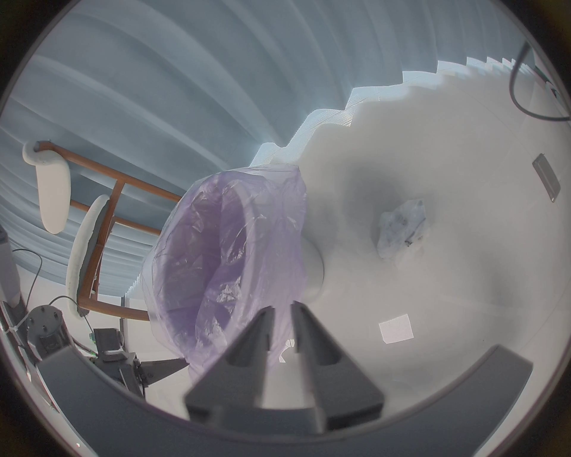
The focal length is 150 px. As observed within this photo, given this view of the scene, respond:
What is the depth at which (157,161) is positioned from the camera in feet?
1.303

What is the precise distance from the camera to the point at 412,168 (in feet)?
0.860

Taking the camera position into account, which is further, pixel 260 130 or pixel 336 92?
pixel 260 130

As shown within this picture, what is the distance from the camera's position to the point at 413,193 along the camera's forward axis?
0.252 meters

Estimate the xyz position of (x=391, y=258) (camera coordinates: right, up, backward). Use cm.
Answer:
(18.4, -5.1, -23.0)

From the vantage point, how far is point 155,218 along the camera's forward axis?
609 millimetres

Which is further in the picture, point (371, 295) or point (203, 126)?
point (203, 126)

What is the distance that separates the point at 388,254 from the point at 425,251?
80mm

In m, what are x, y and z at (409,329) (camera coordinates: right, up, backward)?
(0.223, -0.180, -0.196)

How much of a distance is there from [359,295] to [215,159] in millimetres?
548

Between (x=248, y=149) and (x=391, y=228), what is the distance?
20.19 inches

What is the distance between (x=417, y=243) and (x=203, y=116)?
58.6cm

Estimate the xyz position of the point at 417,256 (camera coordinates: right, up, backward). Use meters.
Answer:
(0.243, -0.050, -0.225)

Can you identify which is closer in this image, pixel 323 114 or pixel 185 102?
pixel 185 102

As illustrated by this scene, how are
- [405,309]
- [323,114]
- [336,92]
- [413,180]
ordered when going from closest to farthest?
[405,309], [413,180], [336,92], [323,114]

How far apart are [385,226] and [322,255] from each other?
0.469 feet

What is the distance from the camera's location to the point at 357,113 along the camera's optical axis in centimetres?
37.5

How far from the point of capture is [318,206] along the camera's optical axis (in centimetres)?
37.0

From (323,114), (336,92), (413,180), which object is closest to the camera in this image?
(413,180)

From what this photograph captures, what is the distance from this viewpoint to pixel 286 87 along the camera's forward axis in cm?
35.7

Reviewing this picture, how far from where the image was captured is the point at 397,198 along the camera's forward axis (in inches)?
10.64

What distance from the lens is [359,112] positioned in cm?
37.2

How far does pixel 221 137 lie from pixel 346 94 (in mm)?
423
